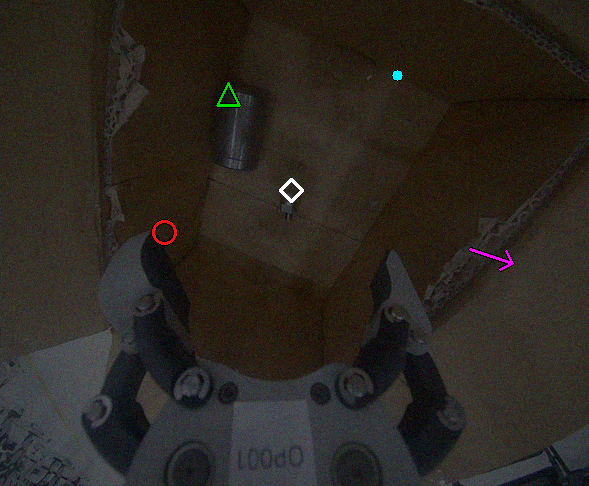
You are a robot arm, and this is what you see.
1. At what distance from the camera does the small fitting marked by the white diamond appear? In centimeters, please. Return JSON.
{"value_cm": 25.9}
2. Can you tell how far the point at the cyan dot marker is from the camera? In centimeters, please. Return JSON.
{"value_cm": 20.1}
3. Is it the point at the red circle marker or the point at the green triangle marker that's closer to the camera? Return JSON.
{"value": "point at the green triangle marker"}
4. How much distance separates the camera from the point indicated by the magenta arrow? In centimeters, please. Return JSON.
{"value_cm": 10.7}
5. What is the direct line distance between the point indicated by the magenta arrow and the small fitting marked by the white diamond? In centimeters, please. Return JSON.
{"value_cm": 19.9}
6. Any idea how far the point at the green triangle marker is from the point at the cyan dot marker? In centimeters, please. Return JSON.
{"value_cm": 16.1}
